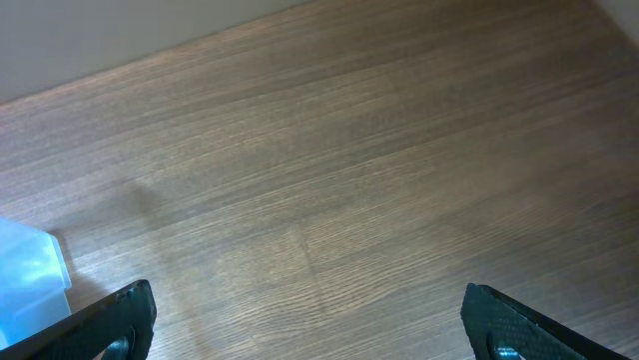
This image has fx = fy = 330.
how far forward must the claw go to be level with the container at (30, 275)
[m] -> The along-axis distance from the fingertips to the container at (30, 275) works out to 0.168 m.
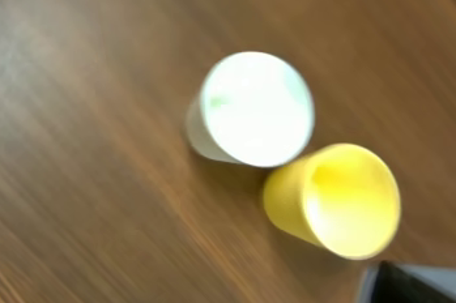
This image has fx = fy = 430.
how far forward must the claw go to be level with the white cup at (251, 109)
[m] -> The along-axis distance from the fingertips to the white cup at (251, 109) works out to 0.212 m.
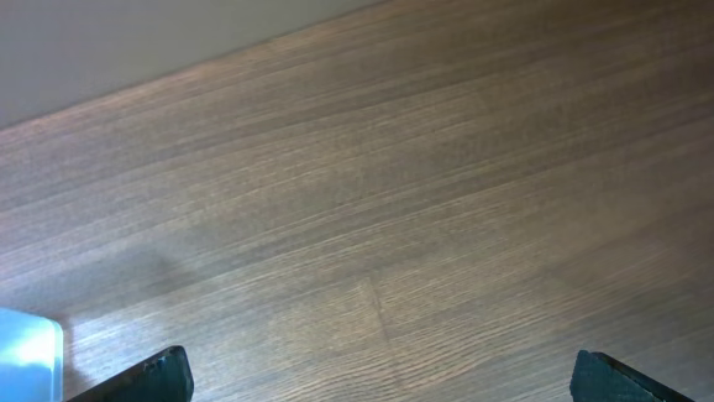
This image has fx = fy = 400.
how far forward must the claw go to be level with the container at (26, 364)
[m] -> The along-axis distance from the fingertips to the container at (26, 364) works out to 0.157 m.
